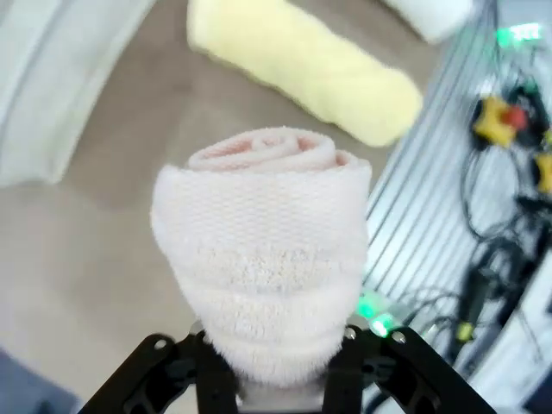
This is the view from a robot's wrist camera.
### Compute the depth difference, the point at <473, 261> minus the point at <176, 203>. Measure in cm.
46.7

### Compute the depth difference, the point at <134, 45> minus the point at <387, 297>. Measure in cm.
-24.8

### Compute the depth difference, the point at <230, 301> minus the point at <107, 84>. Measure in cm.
-19.6

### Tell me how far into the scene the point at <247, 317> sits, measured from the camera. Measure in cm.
8.5

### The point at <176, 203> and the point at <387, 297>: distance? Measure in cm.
52.2

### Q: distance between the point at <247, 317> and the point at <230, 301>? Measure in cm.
0.7

